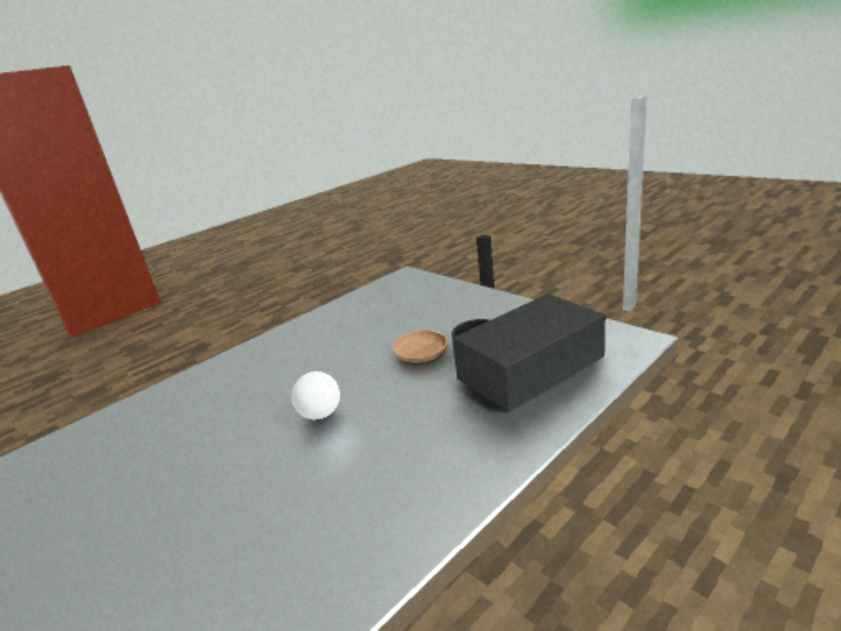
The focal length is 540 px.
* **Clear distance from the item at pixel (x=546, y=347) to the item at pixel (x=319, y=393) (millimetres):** 148 millimetres
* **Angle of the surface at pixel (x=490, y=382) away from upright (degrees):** 0 degrees
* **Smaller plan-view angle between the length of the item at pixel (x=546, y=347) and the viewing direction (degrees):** 59 degrees
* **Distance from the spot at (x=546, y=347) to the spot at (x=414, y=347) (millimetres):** 216 millimetres
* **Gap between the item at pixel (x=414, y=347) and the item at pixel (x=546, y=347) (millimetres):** 53 millimetres
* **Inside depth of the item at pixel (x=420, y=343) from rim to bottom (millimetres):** 10 millimetres
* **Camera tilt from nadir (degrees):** 64 degrees
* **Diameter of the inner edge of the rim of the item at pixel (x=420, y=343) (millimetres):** 72 millimetres
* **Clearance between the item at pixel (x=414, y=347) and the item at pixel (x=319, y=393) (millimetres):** 109 millimetres
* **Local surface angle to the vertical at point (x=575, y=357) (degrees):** 0 degrees
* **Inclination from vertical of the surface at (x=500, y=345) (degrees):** 90 degrees
